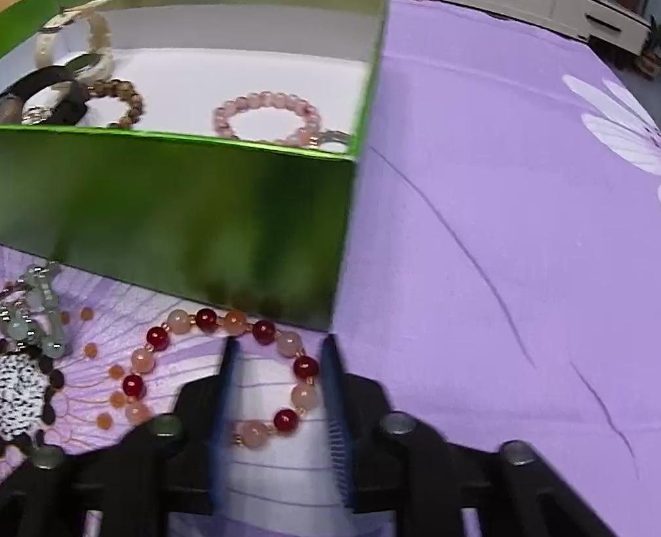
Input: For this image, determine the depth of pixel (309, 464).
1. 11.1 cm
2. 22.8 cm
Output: 1
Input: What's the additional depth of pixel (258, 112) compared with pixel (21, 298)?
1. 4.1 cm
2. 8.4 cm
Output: 2
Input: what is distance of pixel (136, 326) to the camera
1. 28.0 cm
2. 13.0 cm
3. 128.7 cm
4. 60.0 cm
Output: 2
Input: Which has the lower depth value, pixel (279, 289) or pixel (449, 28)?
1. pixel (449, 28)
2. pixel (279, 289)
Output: 2
